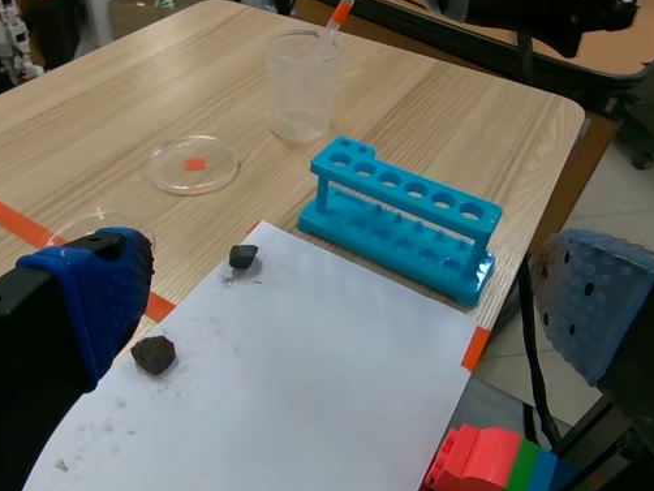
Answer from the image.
What's the camera's distance to the white paper sheet seen at (267, 413) (centimeters)? Digits only.

33.3

How far is the spot at (30, 104) located from the white paper sheet seen at (267, 413) (centimeters)? Digits only.

47.8

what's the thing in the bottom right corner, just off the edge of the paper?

red, green and blue toy blocks

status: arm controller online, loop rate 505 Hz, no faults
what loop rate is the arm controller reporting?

The arm controller is reporting a loop rate of 505 Hz.

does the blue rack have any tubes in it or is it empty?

It's empty, no tubes in the holes.

Estimate depth: the spot at (89, 90). Measure in centimeters. Digits only.

60.7

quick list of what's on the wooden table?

blue test tube rack, clear plastic cup, clear round dishes, white paper, two dark rocks, orange tape

